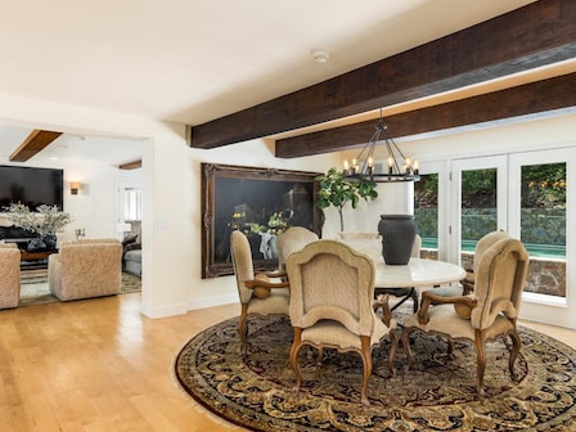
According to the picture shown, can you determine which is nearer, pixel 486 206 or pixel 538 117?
pixel 538 117

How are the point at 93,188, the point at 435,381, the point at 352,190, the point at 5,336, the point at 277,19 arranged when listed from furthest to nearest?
the point at 93,188
the point at 352,190
the point at 5,336
the point at 435,381
the point at 277,19

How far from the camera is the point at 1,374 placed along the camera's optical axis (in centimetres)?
321

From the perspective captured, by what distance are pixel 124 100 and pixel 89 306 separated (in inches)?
115

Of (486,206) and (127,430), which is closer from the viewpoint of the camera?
(127,430)

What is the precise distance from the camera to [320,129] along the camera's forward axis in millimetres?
5484

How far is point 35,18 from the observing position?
242 cm

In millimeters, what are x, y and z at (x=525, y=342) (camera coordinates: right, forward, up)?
(2333, 3663, -1244)

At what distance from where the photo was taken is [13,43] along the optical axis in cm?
279

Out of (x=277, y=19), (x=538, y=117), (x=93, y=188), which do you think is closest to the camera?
(x=277, y=19)

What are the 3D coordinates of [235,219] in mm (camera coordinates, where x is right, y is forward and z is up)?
(-733, 5753, -54)

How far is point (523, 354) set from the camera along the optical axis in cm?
336

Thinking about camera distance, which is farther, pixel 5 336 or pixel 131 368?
pixel 5 336

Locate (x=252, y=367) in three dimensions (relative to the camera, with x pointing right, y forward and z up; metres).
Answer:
(-0.28, 3.22, -1.24)

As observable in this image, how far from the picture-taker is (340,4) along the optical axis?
6.90ft

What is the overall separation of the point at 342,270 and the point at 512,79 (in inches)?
87.4

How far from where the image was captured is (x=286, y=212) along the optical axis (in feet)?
20.5

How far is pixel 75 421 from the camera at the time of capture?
2.46 metres

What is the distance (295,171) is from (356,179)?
2756 mm

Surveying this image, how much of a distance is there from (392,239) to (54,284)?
5105 mm

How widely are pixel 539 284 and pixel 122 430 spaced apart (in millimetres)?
4547

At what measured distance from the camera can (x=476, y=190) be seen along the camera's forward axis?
5.03 metres

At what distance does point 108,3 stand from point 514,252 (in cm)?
294
